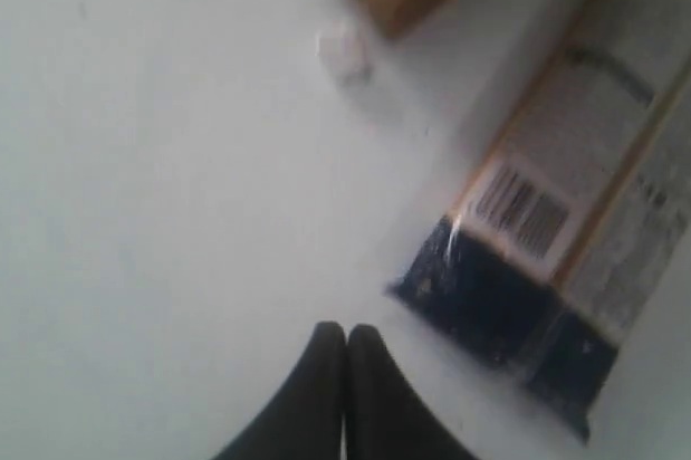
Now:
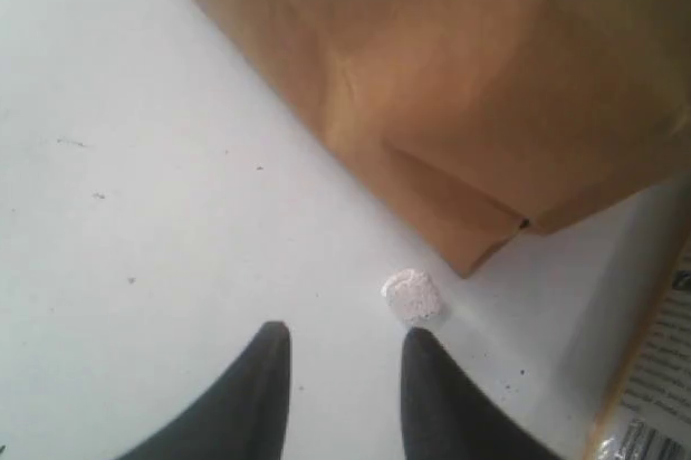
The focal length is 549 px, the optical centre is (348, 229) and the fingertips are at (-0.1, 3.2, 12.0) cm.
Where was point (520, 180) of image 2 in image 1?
out of view
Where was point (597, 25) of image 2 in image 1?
out of view
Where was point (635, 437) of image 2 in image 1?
[502, 178]
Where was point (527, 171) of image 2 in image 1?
out of view
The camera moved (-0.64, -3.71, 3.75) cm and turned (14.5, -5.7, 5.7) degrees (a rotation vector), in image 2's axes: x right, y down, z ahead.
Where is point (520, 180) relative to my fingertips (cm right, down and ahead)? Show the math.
Same point in image 1: out of view, so can't triangulate
Estimated depth ~ 13.7 cm
Right of the camera = (x - centre x) * depth / focal length = (520 - 348) * 13.7 / 549 = 4.3 cm
Down from the camera = (y - centre y) * depth / focal length = (180 - 229) * 13.7 / 549 = -1.2 cm
Offset = (right, down, depth) - fingertips = (4.3, -1.2, 13.7) - (-0.1, 3.2, 12.0) = (4.4, -4.4, 1.7) cm
Between the fingers? no
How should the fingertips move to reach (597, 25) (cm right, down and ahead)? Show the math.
Same point in image 1: out of view, so can't triangulate
Estimated depth ~ 10.8 cm
Right of the camera = (x - centre x) * depth / focal length = (597 - 348) * 10.8 / 549 = 4.9 cm
Down from the camera = (y - centre y) * depth / focal length = (25 - 229) * 10.8 / 549 = -4.0 cm
Offset = (right, down, depth) - fingertips = (4.9, -4.0, 10.8) - (-0.1, 3.2, 12.0) = (5.0, -7.2, -1.2) cm
Between the fingers? no
